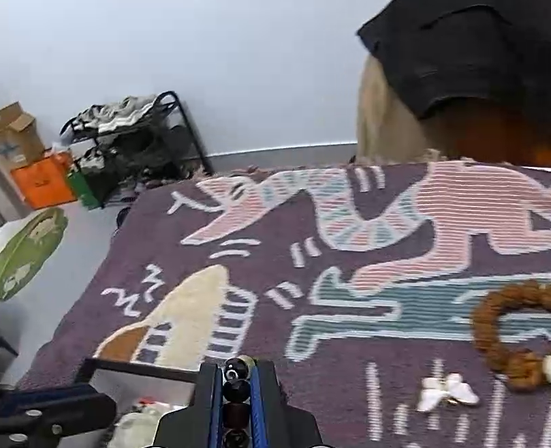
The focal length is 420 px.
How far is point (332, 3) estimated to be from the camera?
1.430 metres

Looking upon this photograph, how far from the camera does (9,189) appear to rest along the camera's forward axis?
238.5 cm

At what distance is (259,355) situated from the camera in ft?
1.045

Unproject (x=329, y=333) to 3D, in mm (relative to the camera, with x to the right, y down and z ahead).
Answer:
(43, 84, 319)

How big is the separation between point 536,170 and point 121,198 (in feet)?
6.579

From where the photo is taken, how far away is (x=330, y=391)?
0.279 meters

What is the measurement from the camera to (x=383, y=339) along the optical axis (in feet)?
0.990

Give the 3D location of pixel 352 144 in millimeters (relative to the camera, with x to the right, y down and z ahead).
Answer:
(345, -358, 1836)

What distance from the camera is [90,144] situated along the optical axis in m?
1.974

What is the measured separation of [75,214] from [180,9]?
1.323m

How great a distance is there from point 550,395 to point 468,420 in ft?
0.212

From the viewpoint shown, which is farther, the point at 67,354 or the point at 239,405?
the point at 67,354

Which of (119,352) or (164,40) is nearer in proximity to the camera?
(119,352)

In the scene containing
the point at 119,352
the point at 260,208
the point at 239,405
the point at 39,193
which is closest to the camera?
the point at 239,405

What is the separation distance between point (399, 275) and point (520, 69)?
1.283 ft

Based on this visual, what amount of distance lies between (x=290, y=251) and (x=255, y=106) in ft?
5.028

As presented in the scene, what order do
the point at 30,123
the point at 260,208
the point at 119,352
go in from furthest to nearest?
the point at 30,123 → the point at 260,208 → the point at 119,352

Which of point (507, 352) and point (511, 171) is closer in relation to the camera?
point (507, 352)

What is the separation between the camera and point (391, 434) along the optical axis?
241 mm

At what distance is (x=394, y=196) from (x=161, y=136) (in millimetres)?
1569

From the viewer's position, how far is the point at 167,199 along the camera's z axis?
1.687 feet

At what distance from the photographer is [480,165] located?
381 millimetres

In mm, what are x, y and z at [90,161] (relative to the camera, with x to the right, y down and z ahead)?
(-939, -336, 1993)
